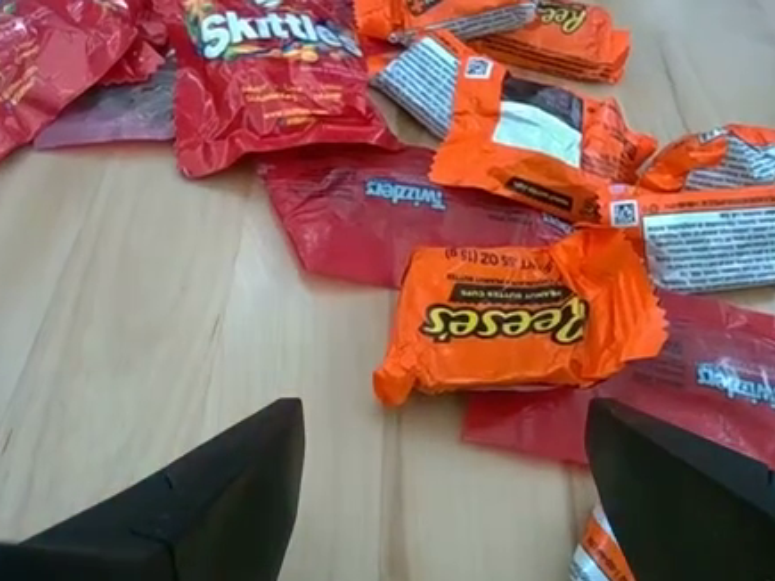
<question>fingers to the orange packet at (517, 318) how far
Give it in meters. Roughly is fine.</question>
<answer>Roughly 0.05m.</answer>
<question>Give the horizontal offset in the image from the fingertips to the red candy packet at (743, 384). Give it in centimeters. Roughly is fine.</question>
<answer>Right 9cm.</answer>
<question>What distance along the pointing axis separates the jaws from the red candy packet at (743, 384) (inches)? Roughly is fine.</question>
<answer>Roughly 2in.</answer>
